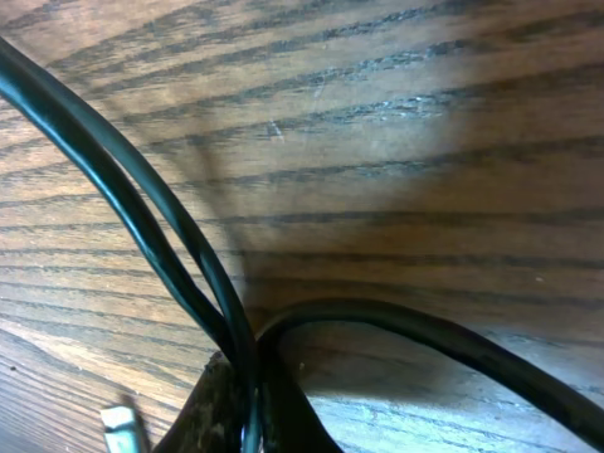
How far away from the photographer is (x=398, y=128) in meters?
0.065

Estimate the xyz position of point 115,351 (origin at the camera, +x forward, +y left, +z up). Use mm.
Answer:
(117, 56, -38)

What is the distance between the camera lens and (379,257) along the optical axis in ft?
0.246

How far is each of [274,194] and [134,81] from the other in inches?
1.41

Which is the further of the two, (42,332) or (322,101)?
(42,332)

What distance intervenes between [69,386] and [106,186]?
0.112 m

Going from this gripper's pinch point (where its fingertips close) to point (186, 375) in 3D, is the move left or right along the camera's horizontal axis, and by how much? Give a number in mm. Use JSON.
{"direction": "left", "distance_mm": 22}

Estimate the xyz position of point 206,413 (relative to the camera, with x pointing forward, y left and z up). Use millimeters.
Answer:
(63, 15, -30)

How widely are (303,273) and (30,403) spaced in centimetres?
14.5

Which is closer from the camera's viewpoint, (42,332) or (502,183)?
(502,183)

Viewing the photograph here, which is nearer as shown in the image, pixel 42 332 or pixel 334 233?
pixel 334 233

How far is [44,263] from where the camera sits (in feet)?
0.368

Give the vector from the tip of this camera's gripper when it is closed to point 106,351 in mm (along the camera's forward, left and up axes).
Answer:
(25, 50, -4)

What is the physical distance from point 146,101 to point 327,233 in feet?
0.145

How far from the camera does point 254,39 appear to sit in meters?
0.067

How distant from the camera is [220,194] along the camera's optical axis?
8.1 centimetres

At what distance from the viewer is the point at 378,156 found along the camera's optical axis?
0.223 feet

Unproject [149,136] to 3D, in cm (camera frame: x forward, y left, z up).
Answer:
(8.1, 3.2, 1.9)

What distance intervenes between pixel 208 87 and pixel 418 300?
54 millimetres

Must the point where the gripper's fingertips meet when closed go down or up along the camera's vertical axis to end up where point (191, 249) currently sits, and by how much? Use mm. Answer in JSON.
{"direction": "up", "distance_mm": 30}

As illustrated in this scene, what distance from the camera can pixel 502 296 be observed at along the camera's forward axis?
0.231 feet

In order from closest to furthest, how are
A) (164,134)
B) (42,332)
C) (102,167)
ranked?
(102,167) → (164,134) → (42,332)

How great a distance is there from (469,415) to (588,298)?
0.105 feet

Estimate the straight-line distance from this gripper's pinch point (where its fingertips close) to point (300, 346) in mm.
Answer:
13

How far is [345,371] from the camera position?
88 mm

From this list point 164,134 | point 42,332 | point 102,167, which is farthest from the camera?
point 42,332

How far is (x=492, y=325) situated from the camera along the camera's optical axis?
2.88 inches
